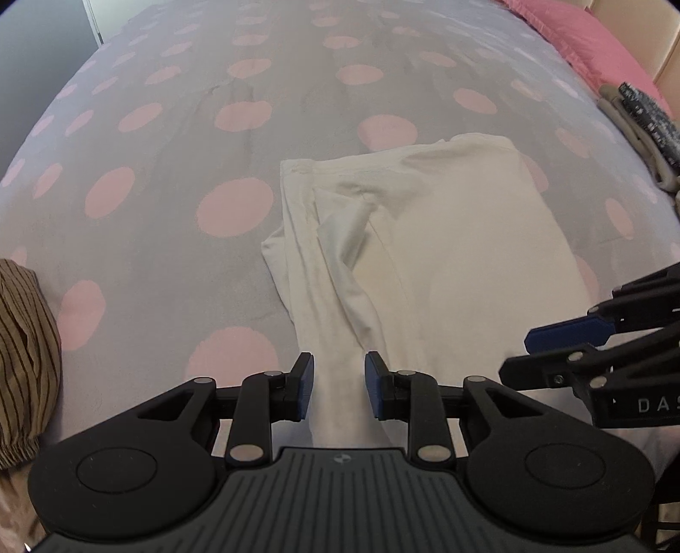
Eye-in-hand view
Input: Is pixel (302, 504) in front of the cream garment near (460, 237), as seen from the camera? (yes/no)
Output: yes
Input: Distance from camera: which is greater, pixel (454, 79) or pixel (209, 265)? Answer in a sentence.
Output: Pixel (454, 79) lies farther out.
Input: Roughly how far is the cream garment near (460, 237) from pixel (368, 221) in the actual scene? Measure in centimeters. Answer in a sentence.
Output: My estimate is 8.4 cm.
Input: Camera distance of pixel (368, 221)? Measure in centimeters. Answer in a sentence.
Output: That's 26.6 cm.
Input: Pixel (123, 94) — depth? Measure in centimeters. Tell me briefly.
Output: Approximately 41.5 cm.
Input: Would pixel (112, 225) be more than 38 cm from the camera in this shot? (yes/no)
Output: no
